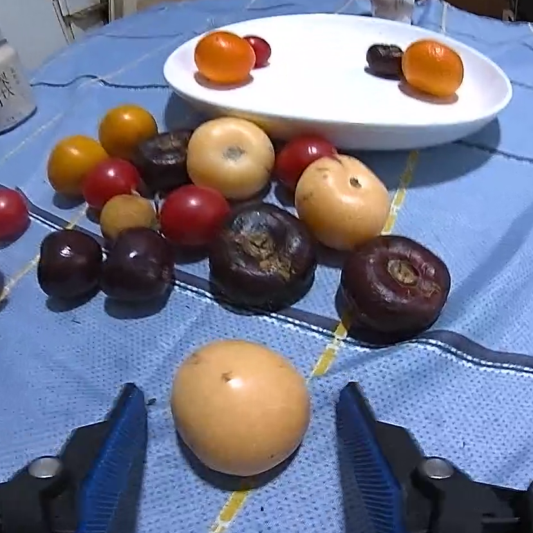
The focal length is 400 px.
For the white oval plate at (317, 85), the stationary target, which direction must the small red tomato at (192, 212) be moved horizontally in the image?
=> right
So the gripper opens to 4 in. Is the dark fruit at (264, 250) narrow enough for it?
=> Yes
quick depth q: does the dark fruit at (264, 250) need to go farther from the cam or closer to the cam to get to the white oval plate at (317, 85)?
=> farther
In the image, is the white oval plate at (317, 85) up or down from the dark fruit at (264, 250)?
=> up
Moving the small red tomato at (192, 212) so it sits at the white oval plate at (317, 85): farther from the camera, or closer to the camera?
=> farther
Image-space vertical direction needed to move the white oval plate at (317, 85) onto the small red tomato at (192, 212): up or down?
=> down
